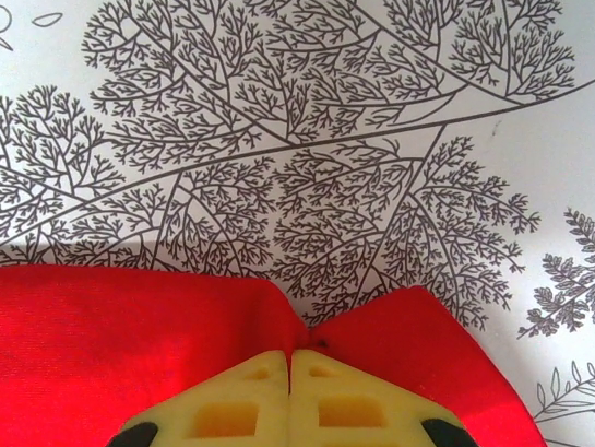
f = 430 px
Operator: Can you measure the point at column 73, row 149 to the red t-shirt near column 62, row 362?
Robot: 4.7 cm
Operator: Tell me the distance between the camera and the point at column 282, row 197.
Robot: 10.0 cm
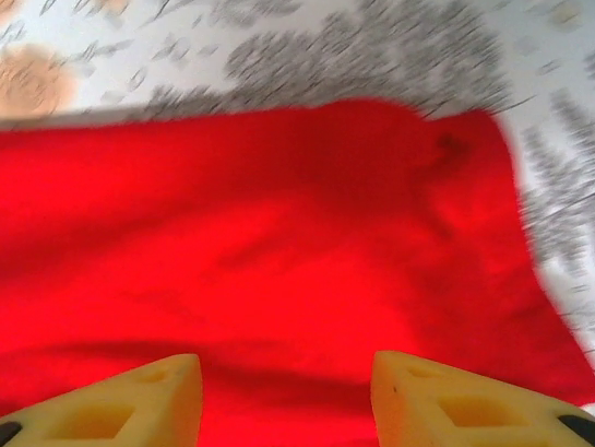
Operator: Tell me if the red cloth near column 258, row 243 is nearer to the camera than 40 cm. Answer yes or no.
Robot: Yes
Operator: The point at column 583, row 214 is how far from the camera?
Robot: 17.1 cm
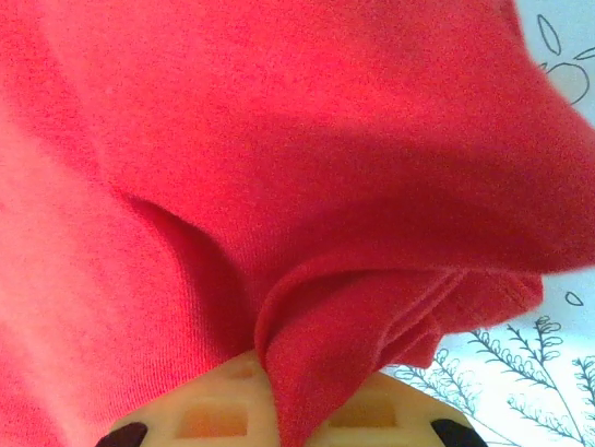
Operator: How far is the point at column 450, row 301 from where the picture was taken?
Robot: 9.7 cm
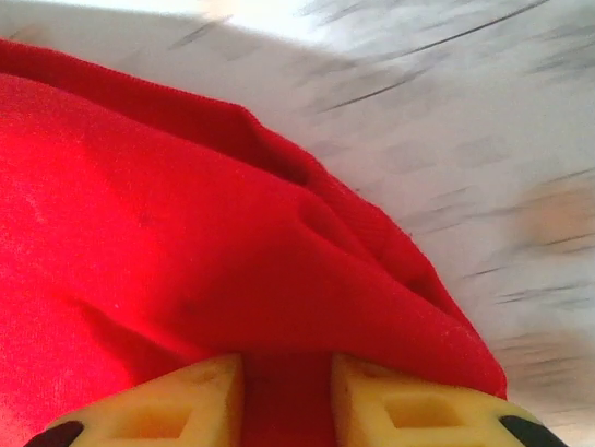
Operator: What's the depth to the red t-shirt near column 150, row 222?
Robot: 8.6 cm
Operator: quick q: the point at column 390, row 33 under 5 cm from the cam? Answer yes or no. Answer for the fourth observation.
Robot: No
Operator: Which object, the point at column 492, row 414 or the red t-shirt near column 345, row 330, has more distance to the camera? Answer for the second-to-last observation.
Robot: The point at column 492, row 414
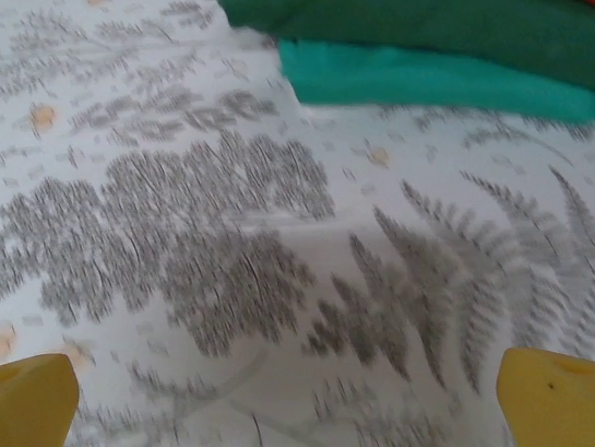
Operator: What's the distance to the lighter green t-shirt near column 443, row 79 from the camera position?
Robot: 19.0 cm
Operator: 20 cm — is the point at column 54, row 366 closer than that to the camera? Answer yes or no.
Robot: Yes
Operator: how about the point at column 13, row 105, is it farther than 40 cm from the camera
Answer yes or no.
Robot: No
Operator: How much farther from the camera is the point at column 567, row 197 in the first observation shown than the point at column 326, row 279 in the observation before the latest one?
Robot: 2.3 cm
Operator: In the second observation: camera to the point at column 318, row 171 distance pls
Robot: 16.2 cm
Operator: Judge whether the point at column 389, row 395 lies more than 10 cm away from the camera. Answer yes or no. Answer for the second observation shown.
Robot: No
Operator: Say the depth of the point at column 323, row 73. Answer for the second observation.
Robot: 16.2 cm
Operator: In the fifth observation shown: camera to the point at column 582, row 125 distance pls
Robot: 21.8 cm
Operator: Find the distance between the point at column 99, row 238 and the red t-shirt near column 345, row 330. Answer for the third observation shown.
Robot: 6.9 cm
